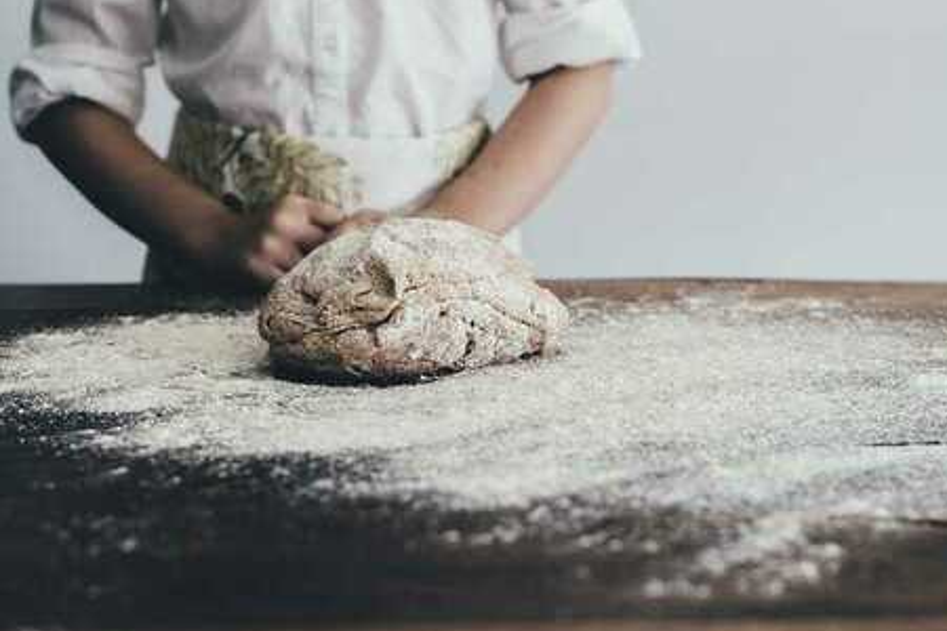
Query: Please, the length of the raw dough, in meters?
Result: 0.23
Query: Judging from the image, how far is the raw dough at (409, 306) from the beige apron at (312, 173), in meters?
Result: 0.48
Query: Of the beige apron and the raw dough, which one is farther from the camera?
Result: beige apron
